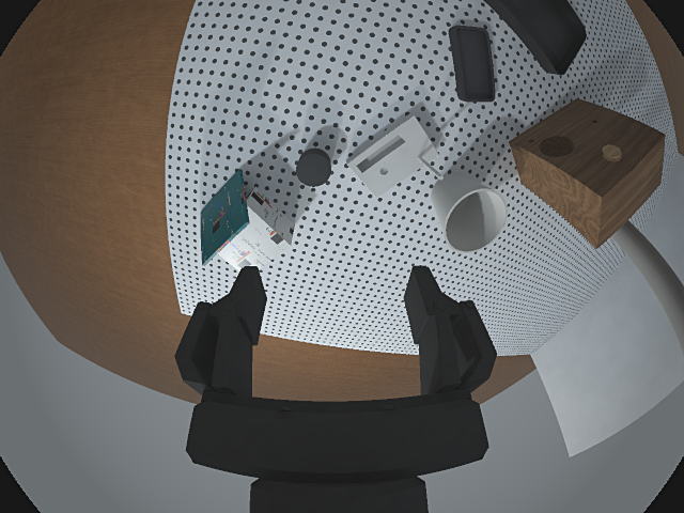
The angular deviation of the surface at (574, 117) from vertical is 0°.
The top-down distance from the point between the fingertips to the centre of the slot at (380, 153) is 61 mm.
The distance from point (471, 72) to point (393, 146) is 141 mm.
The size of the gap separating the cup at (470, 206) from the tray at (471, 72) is 95 mm.
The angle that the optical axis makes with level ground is 51°.
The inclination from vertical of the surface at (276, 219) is 0°.
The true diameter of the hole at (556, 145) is 50 mm.
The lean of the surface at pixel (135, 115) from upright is 90°.
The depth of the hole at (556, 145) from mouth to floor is 20 mm.
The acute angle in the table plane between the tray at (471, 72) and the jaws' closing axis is 77°.
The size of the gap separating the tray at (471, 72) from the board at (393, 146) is 65 mm.
